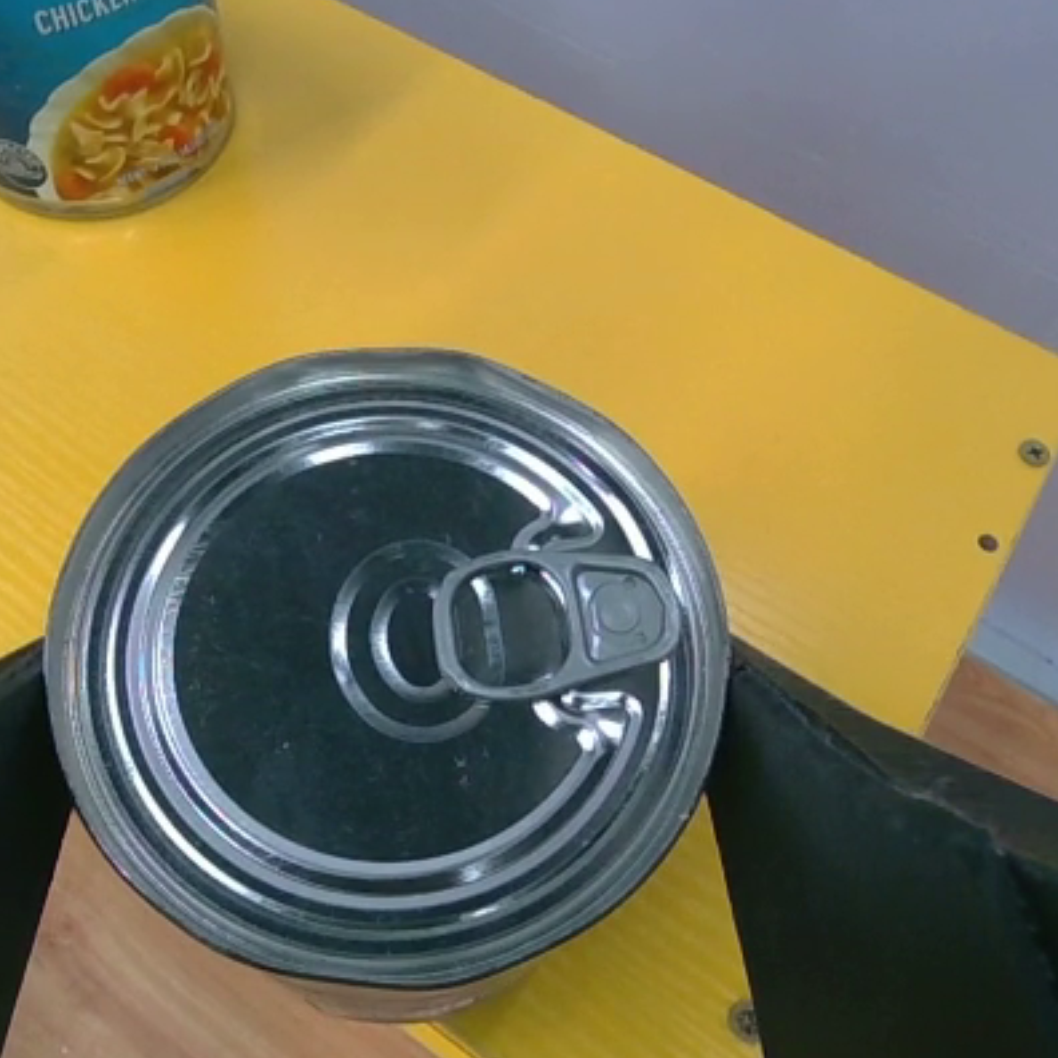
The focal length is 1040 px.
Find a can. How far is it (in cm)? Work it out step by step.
Position in the image: (386, 629)
Edge pixels: (91, 510), (680, 830)
Size in the image = sqrt((680 - 91)**2 + (830 - 510)**2) = 670 px
Actual size ~ 7.8 cm
Distance = focal length * actual size / size in the image = 1040 * 7.8 / 670 = 12.1 cm
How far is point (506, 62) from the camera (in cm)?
54.3
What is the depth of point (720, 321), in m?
0.293
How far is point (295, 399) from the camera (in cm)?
13.2
